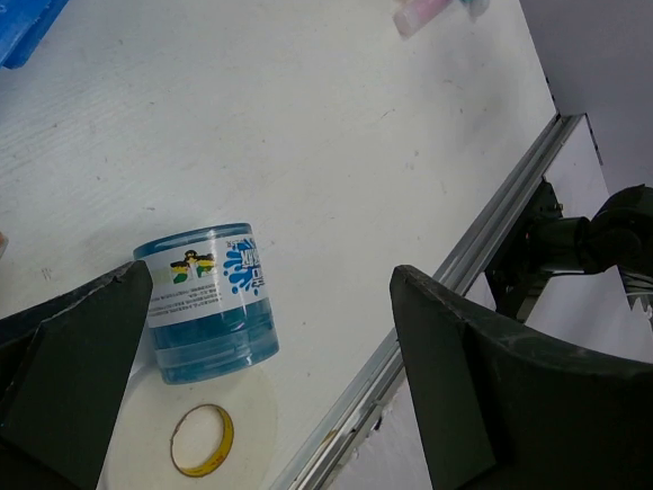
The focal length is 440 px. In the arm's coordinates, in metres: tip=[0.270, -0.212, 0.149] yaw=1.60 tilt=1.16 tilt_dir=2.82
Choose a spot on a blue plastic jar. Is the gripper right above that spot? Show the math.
Blue plastic jar: pixel (211, 323)
Going straight down, the gripper lands at: (175, 278)
Offset right in the picture ≈ 0.016 m
Offset up in the picture ≈ -0.020 m
Picture right, in the arm's axes = (cos(yaw), sin(yaw)) = (cos(1.60), sin(1.60)) = (-0.029, 1.000)
Picture up, in the arm's axes = (-sin(yaw), cos(yaw)) = (-1.000, -0.029)
Move = offset right × picture right + offset up × picture up = 0.016 × (-0.029, 1.000) + (-0.020) × (-1.000, -0.029) = (0.020, 0.017) m
New position = tip + move = (0.270, -0.212) + (0.020, 0.017) = (0.290, -0.195) m
Length of the move = √(0.020² + 0.017²) = 0.026 m
Lined up (within 0.02 m)? 0.026 ≥ 0.02, so no
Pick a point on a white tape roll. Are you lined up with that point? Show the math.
White tape roll: pixel (139, 462)
Going straight down, the gripper lands at: (175, 278)
Offset right in the picture ≈ 0.006 m (as if seen from straight overhead; perspective puts the point's pixel left of the landing spot)
Offset up in the picture ≈ -0.098 m
Picture right, in the arm's axes = (cos(yaw), sin(yaw)) = (cos(1.60), sin(1.60)) = (-0.029, 1.000)
Picture up, in the arm's axes = (-sin(yaw), cos(yaw)) = (-1.000, -0.029)
Move = offset right × picture right + offset up × picture up = 0.006 × (-0.029, 1.000) + (-0.098) × (-1.000, -0.029) = (0.098, 0.009) m
New position = tip + move = (0.270, -0.212) + (0.098, 0.009) = (0.368, -0.203) m
Length of the move = √(0.098² + 0.009²) = 0.098 m
Lined up (within 0.02 m)? 0.098 ≥ 0.02, so no
